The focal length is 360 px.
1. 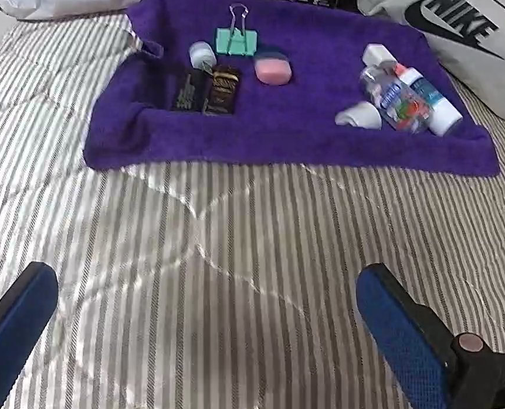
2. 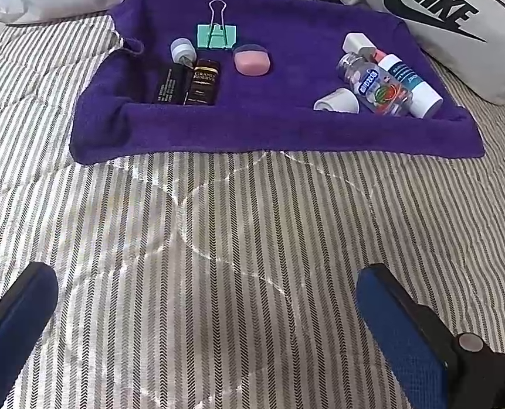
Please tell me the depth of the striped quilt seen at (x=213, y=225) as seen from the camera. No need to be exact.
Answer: 10 inches
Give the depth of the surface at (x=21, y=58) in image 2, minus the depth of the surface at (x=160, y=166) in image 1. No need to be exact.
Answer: 2 inches
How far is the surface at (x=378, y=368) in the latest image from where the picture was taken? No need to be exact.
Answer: 8 inches
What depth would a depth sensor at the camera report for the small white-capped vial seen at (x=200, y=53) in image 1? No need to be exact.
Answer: 12 inches
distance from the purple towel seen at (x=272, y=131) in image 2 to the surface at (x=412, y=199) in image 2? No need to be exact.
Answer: 5 inches
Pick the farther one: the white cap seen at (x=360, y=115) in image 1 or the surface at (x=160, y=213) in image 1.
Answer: the white cap seen at (x=360, y=115) in image 1
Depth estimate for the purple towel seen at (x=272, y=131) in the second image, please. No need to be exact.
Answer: 11 inches
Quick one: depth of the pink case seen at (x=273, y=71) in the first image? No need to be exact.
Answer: 13 inches
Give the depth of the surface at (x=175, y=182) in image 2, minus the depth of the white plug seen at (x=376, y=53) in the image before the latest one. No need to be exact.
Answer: -4 inches
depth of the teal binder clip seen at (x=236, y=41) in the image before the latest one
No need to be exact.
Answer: 13 inches
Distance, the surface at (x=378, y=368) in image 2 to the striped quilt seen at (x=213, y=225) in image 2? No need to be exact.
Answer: 6 inches
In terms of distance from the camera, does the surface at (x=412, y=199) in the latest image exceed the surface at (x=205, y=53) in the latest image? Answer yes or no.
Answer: no
